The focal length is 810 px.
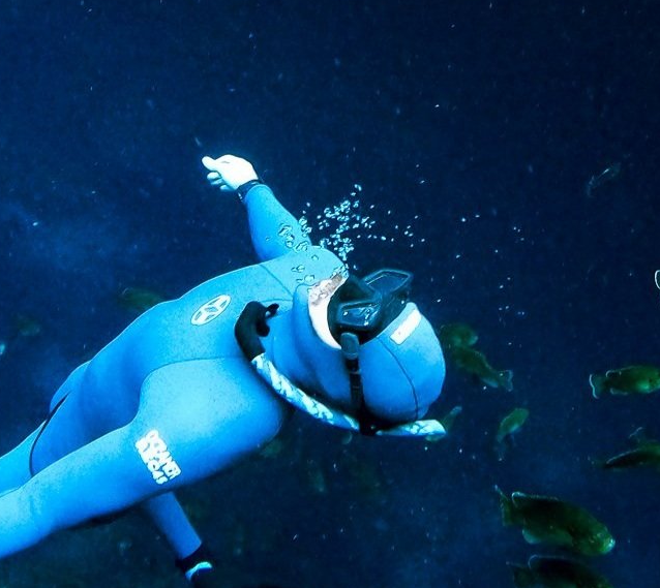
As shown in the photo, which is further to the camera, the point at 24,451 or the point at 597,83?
the point at 597,83

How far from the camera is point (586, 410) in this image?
653 cm

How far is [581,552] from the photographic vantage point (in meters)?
3.69

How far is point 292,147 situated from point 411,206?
1.19 meters

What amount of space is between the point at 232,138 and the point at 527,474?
12.3 feet

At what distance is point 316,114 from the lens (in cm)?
708

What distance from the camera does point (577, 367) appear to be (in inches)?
259

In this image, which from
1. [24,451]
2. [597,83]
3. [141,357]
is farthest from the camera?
[597,83]

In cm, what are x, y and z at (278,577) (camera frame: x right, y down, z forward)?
(-35, 197, 584)

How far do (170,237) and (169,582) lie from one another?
106 inches

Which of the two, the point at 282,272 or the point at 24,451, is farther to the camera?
the point at 24,451

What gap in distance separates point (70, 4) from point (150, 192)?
7.38ft

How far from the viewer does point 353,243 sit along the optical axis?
6995 mm

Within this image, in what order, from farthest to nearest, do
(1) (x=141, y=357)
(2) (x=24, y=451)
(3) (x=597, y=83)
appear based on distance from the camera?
(3) (x=597, y=83), (2) (x=24, y=451), (1) (x=141, y=357)

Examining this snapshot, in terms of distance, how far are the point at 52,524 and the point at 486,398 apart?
4239mm

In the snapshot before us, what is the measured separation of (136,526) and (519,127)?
14.0ft

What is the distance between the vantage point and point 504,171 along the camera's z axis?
21.9ft

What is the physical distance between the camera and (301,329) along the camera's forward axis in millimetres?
2569

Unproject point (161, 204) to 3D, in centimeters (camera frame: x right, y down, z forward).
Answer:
(-142, -78, 689)

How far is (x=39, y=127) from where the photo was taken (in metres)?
7.22

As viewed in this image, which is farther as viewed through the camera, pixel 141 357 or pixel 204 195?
pixel 204 195

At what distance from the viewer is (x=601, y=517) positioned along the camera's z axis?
645cm

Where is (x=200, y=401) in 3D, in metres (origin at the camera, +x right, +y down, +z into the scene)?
(-0.43, 0.35, 2.73)
